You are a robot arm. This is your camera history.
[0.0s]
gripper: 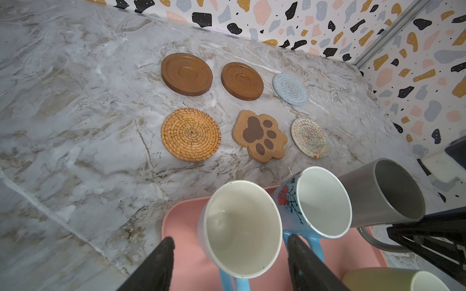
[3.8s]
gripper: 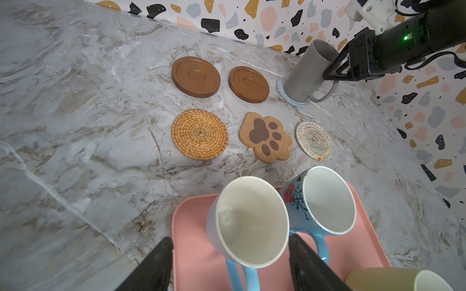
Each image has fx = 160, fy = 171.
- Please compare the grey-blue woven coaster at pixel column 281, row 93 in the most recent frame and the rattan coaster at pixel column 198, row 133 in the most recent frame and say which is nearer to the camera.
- Between the grey-blue woven coaster at pixel column 281, row 93 in the most recent frame and the rattan coaster at pixel column 198, row 133 in the most recent frame, the one that comes first in depth is the rattan coaster.
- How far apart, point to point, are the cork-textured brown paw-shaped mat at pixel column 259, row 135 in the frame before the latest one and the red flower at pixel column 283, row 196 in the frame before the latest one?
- A string stretched from the cork-textured brown paw-shaped mat at pixel column 259, row 135 in the frame before the latest one to the red flower at pixel column 283, row 196 in the frame before the latest one would measure 15.4 cm.
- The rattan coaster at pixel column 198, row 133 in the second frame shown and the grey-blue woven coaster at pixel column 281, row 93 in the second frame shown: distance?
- The vector from the rattan coaster at pixel column 198, row 133 in the second frame shown to the grey-blue woven coaster at pixel column 281, row 93 in the second frame shown has a length of 26.4 cm.
